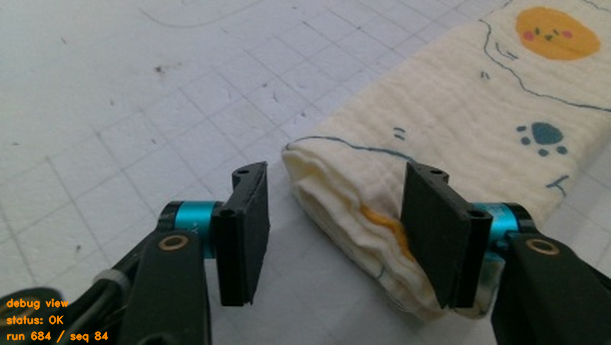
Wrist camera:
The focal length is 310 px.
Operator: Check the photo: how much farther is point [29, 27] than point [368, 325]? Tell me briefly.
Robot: Something like 7.1cm.
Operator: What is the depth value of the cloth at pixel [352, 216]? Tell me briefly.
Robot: Estimated at 8.7cm.
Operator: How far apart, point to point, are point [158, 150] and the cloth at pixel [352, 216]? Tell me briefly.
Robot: Around 8.2cm, point to point.
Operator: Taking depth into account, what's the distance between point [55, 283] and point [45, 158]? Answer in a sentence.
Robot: I'd say 5.2cm.
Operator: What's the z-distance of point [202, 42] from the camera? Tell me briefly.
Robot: Estimated at 15.9cm.
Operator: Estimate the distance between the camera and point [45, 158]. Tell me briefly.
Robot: Maybe 11.9cm.
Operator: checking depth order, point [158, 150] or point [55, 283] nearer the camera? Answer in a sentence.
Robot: Point [55, 283] is closer to the camera.
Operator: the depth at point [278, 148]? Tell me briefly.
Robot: Around 12.5cm.
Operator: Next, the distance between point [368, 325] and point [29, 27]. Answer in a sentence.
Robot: They're about 21.5cm apart.
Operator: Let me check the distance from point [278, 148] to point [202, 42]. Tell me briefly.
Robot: Roughly 7.9cm.
